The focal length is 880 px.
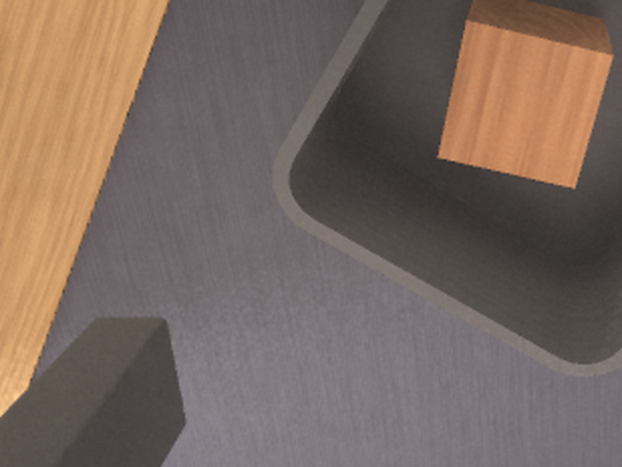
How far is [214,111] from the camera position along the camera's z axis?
0.241 m

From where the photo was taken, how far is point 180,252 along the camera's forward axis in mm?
264

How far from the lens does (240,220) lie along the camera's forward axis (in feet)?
0.834

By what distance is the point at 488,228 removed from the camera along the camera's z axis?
22.8 centimetres

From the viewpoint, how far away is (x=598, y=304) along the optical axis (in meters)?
0.211

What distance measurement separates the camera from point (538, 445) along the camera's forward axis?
0.268 metres

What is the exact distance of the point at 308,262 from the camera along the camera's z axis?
0.838ft
